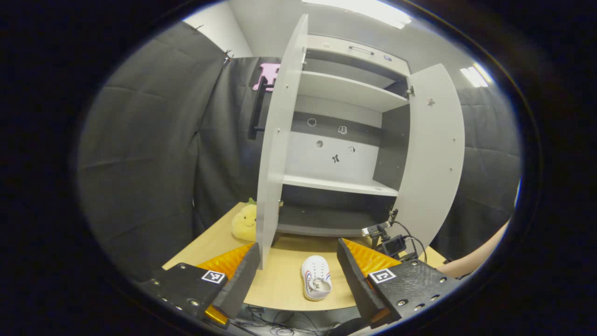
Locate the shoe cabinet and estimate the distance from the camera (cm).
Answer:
(335, 153), 72.6 cm

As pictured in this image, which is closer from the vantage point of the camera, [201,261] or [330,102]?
[201,261]

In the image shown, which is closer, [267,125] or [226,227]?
[267,125]

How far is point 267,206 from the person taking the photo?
260 mm

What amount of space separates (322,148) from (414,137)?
0.438 m

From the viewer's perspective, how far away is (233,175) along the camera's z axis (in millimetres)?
816

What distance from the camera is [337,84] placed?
1.642 feet

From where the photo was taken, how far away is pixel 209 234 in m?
0.503

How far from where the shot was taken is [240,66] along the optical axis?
2.353ft

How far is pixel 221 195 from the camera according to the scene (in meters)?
0.832

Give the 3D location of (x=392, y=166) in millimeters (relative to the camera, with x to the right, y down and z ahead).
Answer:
(424, -12, 573)

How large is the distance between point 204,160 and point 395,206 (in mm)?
1057

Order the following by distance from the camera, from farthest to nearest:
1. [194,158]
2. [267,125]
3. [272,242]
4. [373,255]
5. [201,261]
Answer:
[194,158] → [272,242] → [201,261] → [267,125] → [373,255]

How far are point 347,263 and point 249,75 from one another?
1.066 meters

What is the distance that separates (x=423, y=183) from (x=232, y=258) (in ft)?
1.826

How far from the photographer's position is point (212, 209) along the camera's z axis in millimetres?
848

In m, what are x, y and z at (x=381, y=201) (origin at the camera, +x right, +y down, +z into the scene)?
(0.392, 0.175, 0.609)

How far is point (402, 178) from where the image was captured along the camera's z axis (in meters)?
0.494
